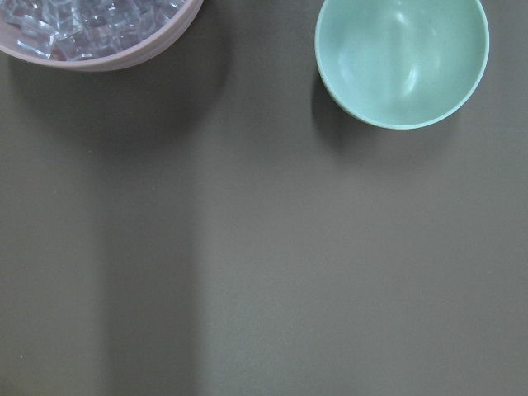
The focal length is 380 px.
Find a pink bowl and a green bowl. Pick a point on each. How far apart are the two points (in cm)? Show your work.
Pink bowl: pixel (151, 47), depth ≈ 27.0 cm
Green bowl: pixel (400, 62), depth ≈ 34.8 cm
Difference in the image plane ≈ 20.5 cm
Depth difference = 34.8 − 27.0 = 7.8 cm
Straight-line distance = √(difference in the image plane² + depth difference²) = √(20.5² + 7.8²) = 21.9 cm
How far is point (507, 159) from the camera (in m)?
0.358
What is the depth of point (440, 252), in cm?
36.0
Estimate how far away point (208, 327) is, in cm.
35.9
